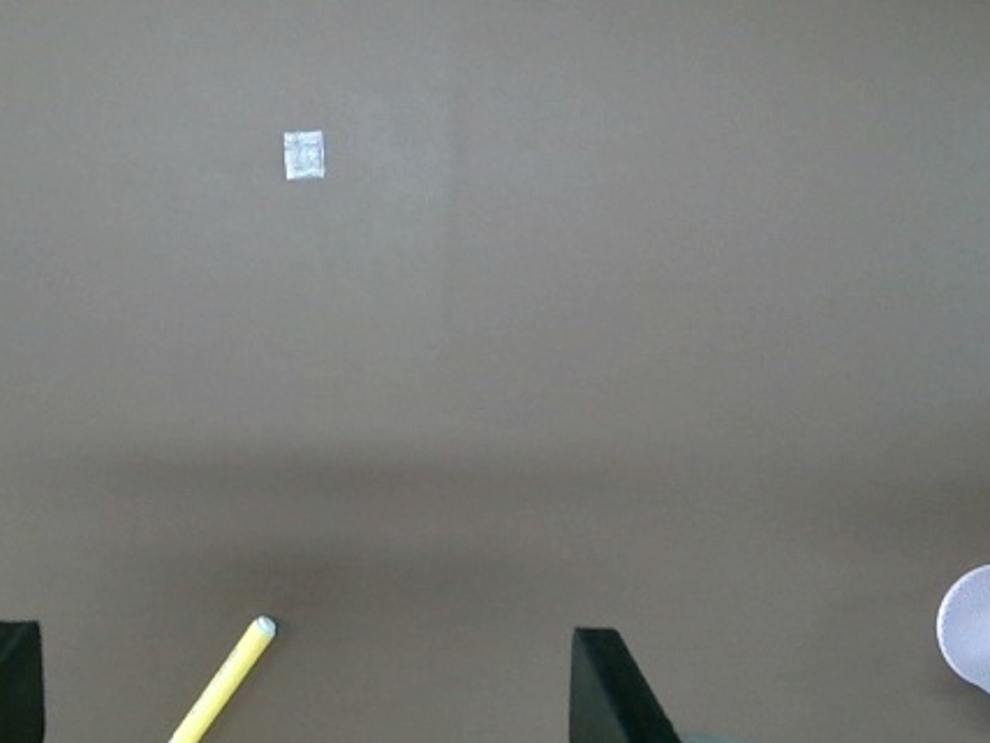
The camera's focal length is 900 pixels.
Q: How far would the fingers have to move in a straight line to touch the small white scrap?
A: 42.7 cm, roughly.
